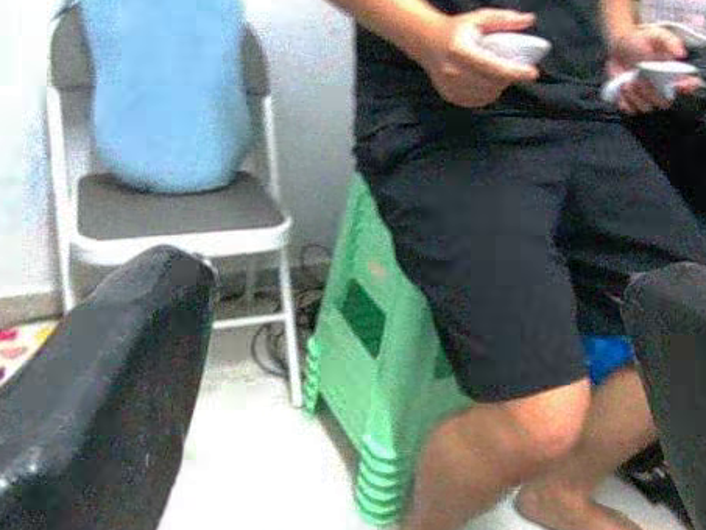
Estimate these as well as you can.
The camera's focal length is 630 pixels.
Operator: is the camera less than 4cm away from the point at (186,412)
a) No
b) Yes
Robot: a)
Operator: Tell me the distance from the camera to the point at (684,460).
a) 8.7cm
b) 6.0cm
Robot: a)
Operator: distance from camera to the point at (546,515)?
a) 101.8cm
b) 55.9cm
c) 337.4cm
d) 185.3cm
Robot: a)
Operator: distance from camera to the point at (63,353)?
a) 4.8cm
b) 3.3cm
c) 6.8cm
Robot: c)
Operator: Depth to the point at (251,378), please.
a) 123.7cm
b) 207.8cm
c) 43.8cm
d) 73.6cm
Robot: a)
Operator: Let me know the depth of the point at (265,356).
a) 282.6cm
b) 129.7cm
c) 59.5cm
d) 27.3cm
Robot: b)
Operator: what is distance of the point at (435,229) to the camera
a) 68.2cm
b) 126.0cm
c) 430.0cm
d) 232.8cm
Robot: a)
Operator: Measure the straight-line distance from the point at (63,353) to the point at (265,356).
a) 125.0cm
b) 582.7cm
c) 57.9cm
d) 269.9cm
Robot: a)
